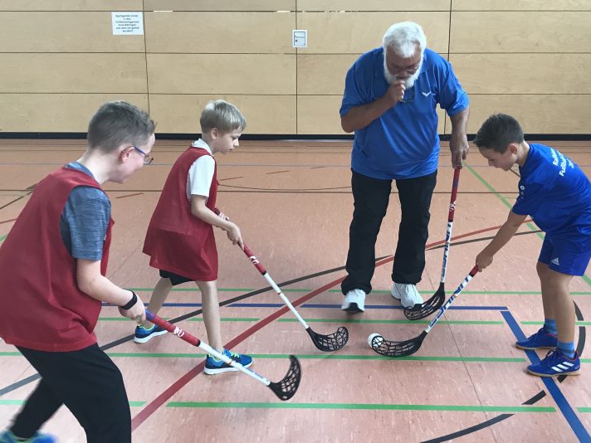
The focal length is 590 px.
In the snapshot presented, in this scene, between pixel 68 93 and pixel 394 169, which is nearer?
pixel 394 169

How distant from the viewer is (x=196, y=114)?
8.77 m

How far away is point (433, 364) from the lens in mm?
2770

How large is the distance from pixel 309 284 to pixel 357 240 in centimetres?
56

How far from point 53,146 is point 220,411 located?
6.96m

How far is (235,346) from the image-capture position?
115 inches

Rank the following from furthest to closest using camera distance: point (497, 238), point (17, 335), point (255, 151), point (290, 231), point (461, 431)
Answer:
1. point (255, 151)
2. point (290, 231)
3. point (497, 238)
4. point (461, 431)
5. point (17, 335)

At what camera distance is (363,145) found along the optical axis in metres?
3.11

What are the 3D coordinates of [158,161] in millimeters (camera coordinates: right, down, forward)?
(-1705, -751, 7374)

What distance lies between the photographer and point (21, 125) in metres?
8.85

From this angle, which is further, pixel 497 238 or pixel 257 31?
pixel 257 31

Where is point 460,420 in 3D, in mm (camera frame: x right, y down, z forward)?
(650, 784, 2342)

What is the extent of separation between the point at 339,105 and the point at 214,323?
20.9 ft

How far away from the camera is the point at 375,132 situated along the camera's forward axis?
9.94ft

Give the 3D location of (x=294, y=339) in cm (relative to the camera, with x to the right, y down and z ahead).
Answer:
(-1, 60, 302)

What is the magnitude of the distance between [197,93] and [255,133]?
40.0 inches

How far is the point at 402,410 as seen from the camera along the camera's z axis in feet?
7.93

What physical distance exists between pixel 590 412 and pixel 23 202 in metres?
4.90

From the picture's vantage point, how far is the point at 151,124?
5.84 ft

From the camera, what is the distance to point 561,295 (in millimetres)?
2617

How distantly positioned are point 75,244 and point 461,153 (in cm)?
216

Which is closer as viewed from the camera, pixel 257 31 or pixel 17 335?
pixel 17 335

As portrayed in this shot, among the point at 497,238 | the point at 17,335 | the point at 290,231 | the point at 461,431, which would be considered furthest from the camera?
the point at 290,231
